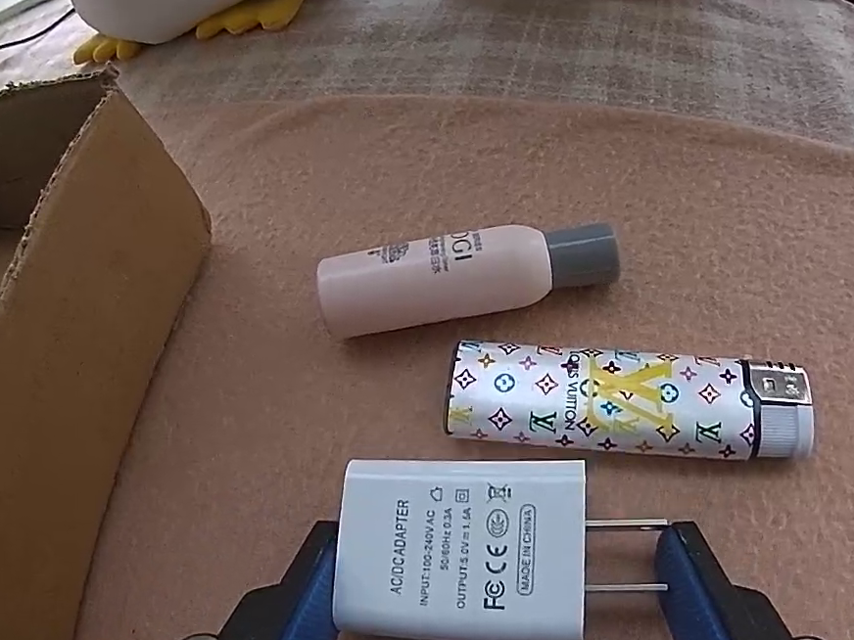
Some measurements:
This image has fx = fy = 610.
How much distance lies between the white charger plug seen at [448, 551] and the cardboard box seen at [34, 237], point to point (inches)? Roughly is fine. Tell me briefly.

Approximately 4 in.

